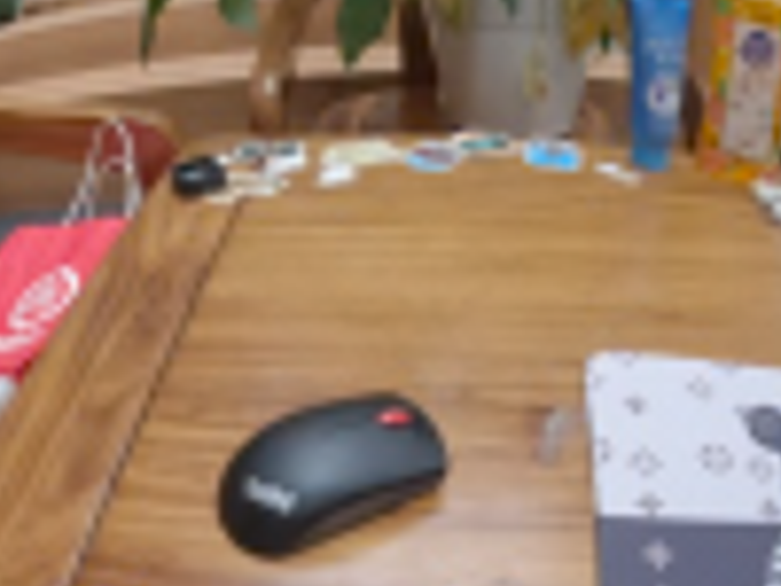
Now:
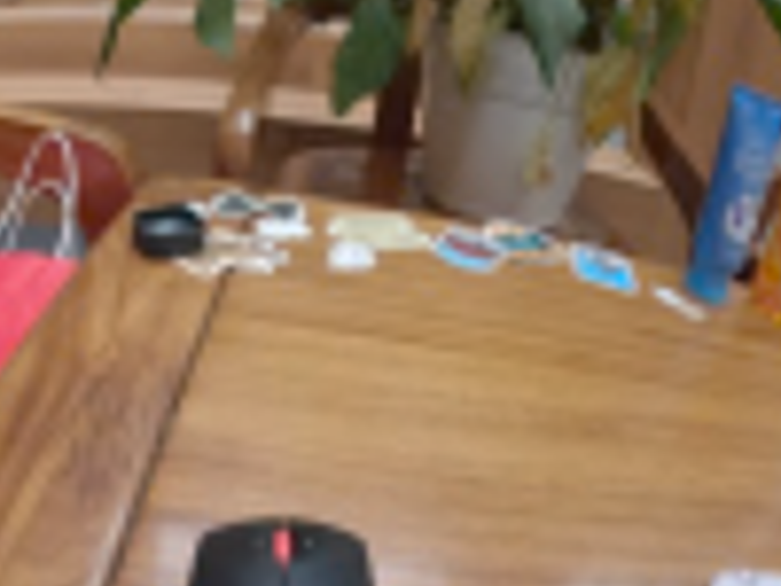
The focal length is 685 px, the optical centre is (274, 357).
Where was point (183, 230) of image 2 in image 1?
[210, 175]
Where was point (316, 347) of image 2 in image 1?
[302, 238]
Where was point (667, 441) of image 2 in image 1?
[575, 270]
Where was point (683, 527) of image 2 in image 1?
[574, 325]
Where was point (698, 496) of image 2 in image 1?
[594, 305]
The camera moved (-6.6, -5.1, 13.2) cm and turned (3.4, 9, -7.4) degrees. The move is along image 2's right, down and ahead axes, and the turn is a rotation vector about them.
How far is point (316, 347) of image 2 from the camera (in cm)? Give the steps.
Same point in image 1: (302, 238)
Lens distortion: small
Corrected for the turn = (302, 238) rotated by (-3.4, -9, 7.4) degrees = (207, 277)
Parallax in x = 207 - 316 = -109 px
Pixels from centre = 207 - 274 = -67 px
Depth = (focal length * move right - pixels from centre * move ahead) / parallax = (685 * (-6.6) - (-67) * 13.2) / (-109) = (-4521 - (-884.4)) / (-109) = -3636.6 / (-109) = 33.4 cm
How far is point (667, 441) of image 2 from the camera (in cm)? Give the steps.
Same point in image 1: (575, 270)
Lens distortion: too large to triangulate
Estimated depth: about 29.8 cm
